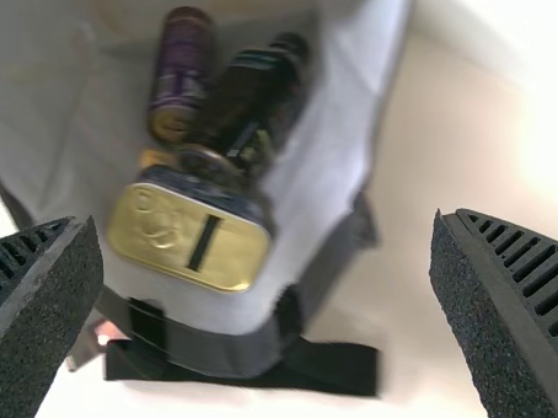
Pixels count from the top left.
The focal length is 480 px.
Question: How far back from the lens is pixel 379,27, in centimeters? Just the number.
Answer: 23.5

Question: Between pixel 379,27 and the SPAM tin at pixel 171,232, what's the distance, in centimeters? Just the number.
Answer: 17.6

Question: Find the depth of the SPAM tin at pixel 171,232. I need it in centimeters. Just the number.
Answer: 31.3

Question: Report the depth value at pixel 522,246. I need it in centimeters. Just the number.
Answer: 9.3

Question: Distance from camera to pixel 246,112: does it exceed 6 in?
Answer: Yes.

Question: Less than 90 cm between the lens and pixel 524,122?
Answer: Yes.

